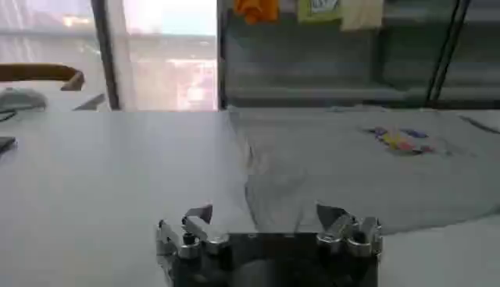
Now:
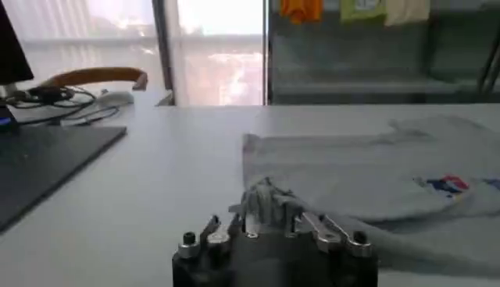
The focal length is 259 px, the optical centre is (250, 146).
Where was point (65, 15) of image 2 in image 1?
out of view
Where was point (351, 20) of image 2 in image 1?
[308, 22]
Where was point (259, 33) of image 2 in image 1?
[213, 35]
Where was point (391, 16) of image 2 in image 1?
[346, 20]
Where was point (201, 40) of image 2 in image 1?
[149, 39]
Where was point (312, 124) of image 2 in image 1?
[267, 132]
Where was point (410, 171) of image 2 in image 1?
[384, 192]
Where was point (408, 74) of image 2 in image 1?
[362, 80]
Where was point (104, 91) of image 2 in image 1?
[8, 90]
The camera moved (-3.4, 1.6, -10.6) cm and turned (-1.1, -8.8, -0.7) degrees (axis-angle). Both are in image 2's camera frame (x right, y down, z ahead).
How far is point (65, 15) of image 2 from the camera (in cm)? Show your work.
Same point in image 1: out of view, so can't triangulate
Estimated depth: about 172.7 cm
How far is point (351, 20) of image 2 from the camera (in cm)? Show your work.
Same point in image 1: (308, 22)
Lens distortion: small
Corrected for the turn = (308, 22) rotated by (1.1, 8.8, 0.7) degrees = (354, 11)
Parallax in y = 11 - 20 = -9 px, too small to triangulate
Estimated depth: about 111.8 cm
